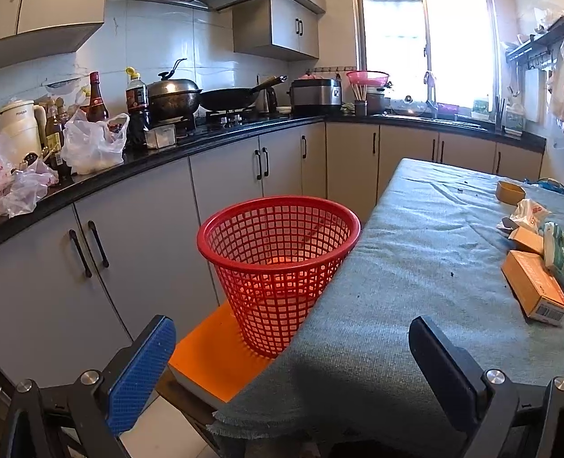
(1) Which is the far one, the surface at [432, 65] or the surface at [210, 103]?
Solution: the surface at [432, 65]
(2) Now find how far the surface at [210, 103] is from the surface at [473, 291].
Solution: 130.0 centimetres
(3) Need to know the nearer one: the surface at [230, 127] or the surface at [93, 271].
Solution: the surface at [93, 271]
(4) The surface at [96, 92] nearer to the lens than the surface at [473, 291]?
Solution: nope
(5) How much is the distance from the surface at [432, 65] to the surface at [96, 92]?
Solution: 217.1 centimetres
(6) So how far away from us is the surface at [249, 13] in this picture?
Solution: 134.4 centimetres
(7) Using depth, how far is the surface at [93, 271] from the surface at [230, 127]?
Solution: 75.5 centimetres
